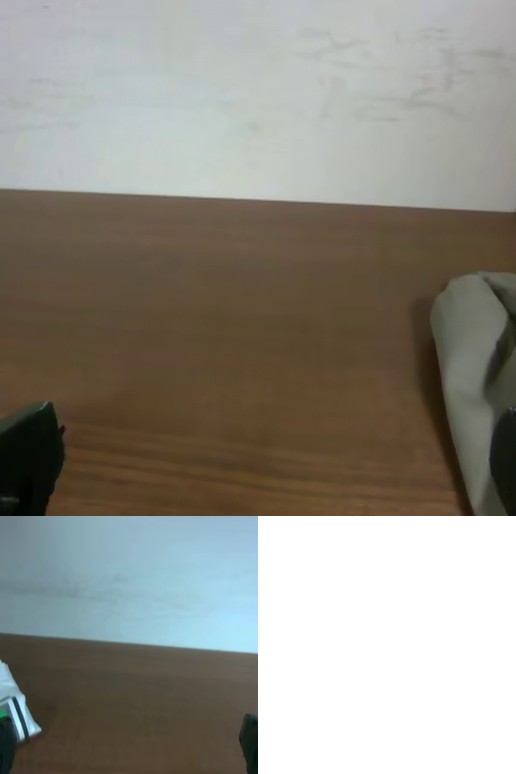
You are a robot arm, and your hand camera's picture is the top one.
The picture puts the white wall @ (251, 86) at a depth of 56.5 cm.
Between the point at (508, 168) and the point at (142, 465), the nearer to the camera turns out to be the point at (142, 465).
The distance from the white wall @ (251, 86) to the point at (50, 323) is 35.2 cm.
As the crow flies, the point at (142, 465) to the point at (175, 237) is 29.9 cm.
The camera's distance to the point at (50, 323) comes out to 40.4 cm.
Of the point at (119, 200) and the point at (497, 114), the more distant from the viewpoint is the point at (119, 200).
The distance between the lens and the point at (312, 178) is 61.3 cm.
